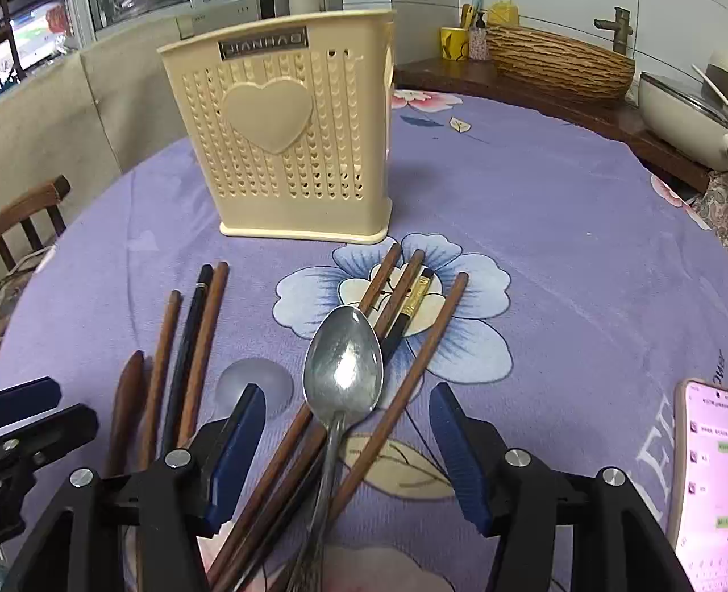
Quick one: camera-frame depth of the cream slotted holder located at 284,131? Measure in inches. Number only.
7.4
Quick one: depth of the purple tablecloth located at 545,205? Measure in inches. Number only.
10.6
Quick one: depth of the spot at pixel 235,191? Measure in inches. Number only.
9.0
